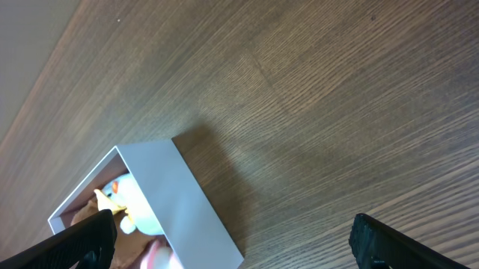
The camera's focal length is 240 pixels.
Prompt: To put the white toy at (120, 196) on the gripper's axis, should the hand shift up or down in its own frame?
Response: down

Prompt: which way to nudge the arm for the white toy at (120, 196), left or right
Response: left

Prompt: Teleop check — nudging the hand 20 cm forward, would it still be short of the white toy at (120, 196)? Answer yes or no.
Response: no

